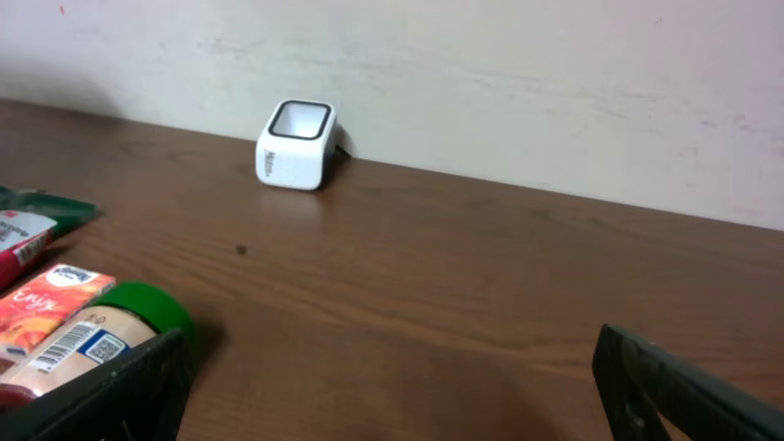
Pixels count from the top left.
Pulling the orange box at column 53, row 295 to centre it in the picture: is the leading edge its left or right side? Format: JSON
Answer: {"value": "right"}
From the middle of the image, which direction, right or left, should a sideways sweep go so that it meets the orange box at column 53, row 295 on its way to the border? Format: JSON
Answer: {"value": "left"}
Suppose the barcode at column 75, row 337 stays put and the gripper edges right from the camera's view. Does the gap between them shrink? Format: JSON
Answer: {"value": "no"}
